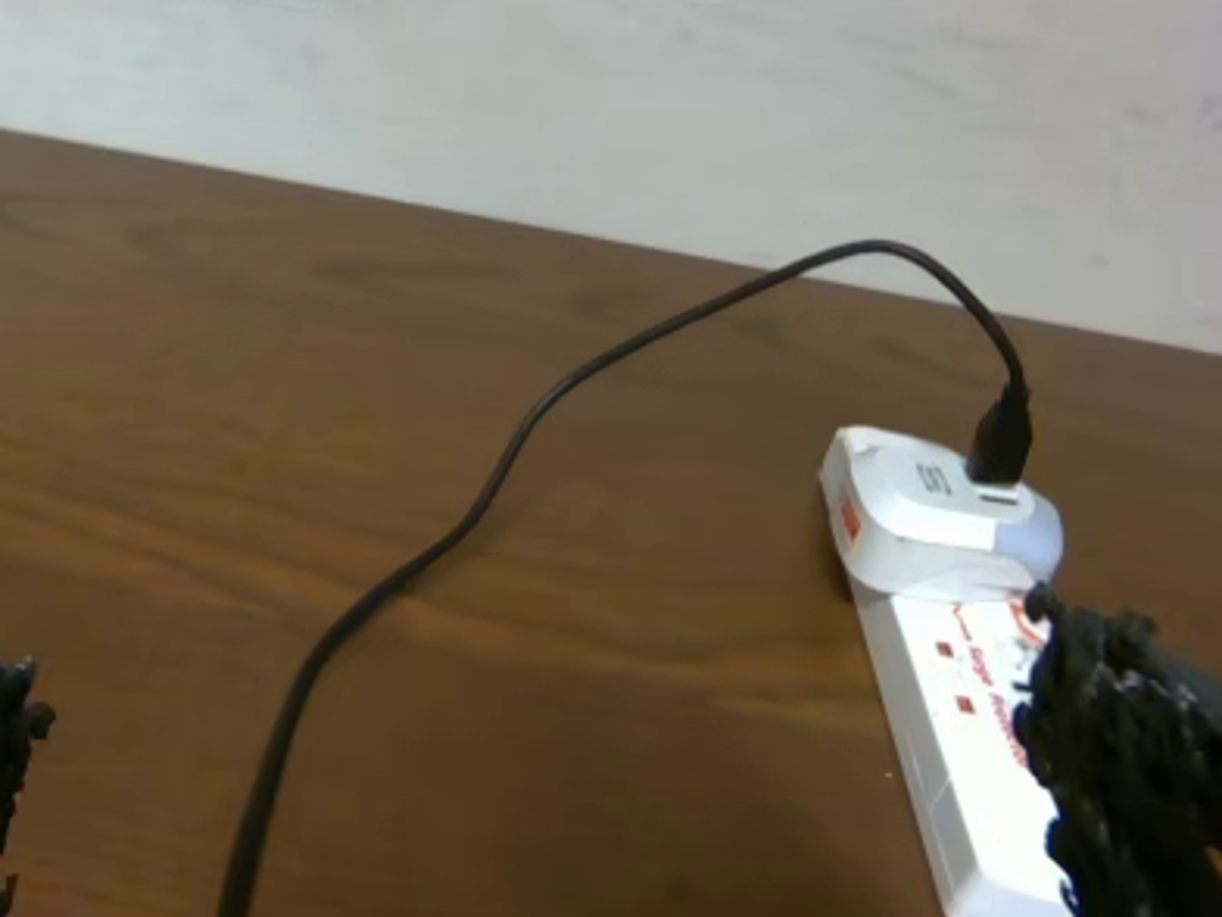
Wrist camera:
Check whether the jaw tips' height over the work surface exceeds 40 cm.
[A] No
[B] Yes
A

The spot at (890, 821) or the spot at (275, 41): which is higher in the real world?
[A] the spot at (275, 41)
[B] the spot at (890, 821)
A

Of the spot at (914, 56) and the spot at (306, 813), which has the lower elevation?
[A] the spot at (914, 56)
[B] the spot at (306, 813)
B

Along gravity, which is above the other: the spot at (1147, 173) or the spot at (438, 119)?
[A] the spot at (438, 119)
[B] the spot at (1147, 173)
B

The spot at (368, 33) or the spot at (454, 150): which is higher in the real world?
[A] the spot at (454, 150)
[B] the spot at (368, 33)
B

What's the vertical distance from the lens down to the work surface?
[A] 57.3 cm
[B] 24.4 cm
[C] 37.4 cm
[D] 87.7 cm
B

